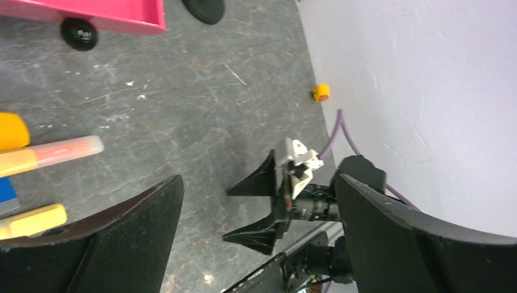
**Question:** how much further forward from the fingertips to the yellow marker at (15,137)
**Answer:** Approx. 0.095m.

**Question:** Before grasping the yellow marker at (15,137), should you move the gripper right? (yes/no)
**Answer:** No.

